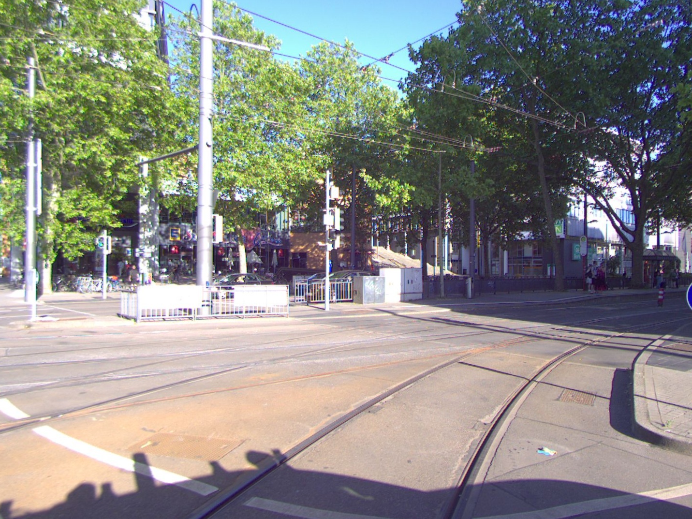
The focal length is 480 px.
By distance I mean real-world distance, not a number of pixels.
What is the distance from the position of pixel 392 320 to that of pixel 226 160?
19376 millimetres

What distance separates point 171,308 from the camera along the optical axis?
52.4ft

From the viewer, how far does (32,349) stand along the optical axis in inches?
326

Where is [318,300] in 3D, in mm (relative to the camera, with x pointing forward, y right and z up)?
(18404, -1055, -1502)

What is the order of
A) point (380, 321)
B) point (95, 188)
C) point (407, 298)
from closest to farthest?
point (380, 321)
point (407, 298)
point (95, 188)

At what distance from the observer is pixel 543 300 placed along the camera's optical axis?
2108 cm

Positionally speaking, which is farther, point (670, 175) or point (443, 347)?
point (670, 175)

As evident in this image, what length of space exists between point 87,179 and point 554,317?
30.3 meters

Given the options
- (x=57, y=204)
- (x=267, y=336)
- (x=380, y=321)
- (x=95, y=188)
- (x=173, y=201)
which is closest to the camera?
(x=267, y=336)

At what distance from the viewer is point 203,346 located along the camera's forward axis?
873cm

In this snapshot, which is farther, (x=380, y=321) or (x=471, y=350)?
(x=380, y=321)

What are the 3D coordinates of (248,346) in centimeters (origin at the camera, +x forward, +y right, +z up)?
(881, -180, -154)

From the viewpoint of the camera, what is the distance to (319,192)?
1615 inches

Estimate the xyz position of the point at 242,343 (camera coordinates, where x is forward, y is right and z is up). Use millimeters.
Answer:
(9170, -1992, -1552)

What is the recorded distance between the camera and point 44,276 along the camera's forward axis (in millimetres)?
27790

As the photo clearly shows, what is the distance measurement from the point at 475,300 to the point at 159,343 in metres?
13.3

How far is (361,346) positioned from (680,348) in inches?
228

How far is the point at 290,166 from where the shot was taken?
111ft

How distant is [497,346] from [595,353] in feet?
5.29

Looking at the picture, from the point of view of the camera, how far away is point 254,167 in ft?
101

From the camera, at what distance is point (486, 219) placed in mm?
50599

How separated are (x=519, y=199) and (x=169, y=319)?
42.2 meters

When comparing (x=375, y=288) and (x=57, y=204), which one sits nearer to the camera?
(x=375, y=288)
